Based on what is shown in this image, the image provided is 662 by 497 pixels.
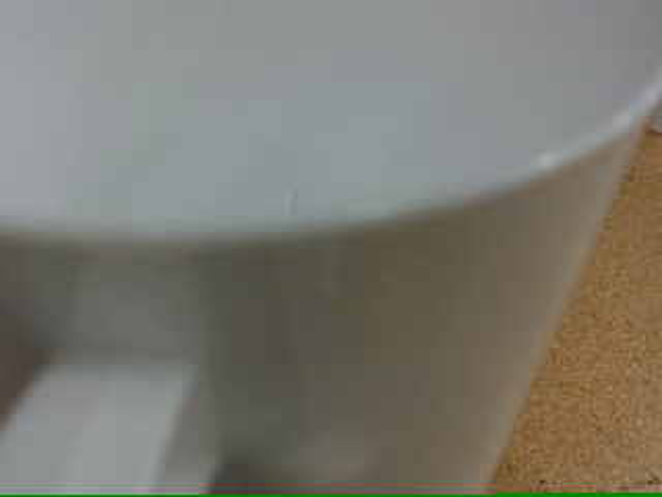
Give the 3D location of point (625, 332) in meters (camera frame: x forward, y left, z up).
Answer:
(0.322, -0.143, -0.043)

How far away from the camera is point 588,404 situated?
0.287 metres

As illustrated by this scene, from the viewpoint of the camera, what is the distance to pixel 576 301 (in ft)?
1.105

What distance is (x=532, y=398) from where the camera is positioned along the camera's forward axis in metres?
0.288

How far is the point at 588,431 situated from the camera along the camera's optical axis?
0.277m

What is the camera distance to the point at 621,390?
0.294 metres

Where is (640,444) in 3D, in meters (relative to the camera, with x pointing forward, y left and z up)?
(0.274, -0.128, -0.084)

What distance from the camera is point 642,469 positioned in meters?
0.265

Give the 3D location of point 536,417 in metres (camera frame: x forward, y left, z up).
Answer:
(0.280, -0.086, -0.074)

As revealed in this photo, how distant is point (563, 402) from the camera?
0.287 meters

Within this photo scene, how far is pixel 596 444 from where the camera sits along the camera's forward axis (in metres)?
0.272

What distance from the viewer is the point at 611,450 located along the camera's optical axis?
270mm
